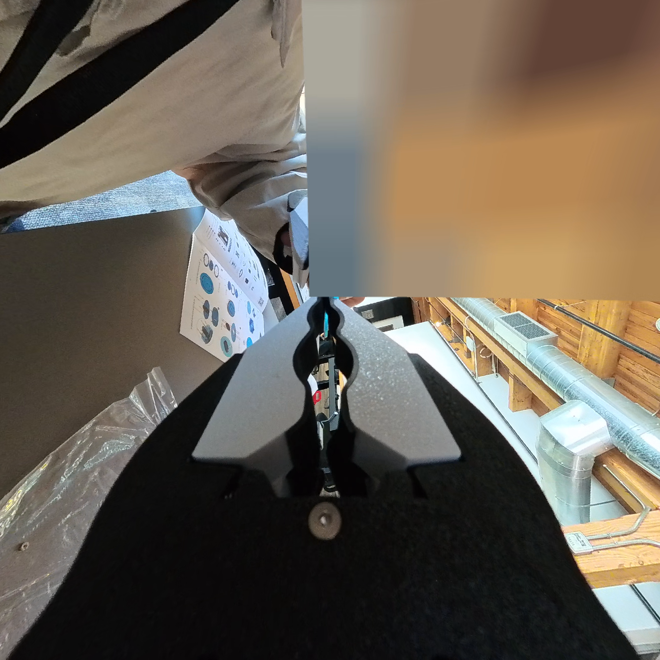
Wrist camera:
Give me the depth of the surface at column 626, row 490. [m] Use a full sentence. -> The camera is separated from the surface at column 626, row 490 by 2.298 m.
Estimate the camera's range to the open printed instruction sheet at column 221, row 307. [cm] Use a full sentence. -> Looking through the camera, the open printed instruction sheet at column 221, row 307 is about 53.1 cm away.
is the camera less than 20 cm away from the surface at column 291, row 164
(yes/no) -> No.
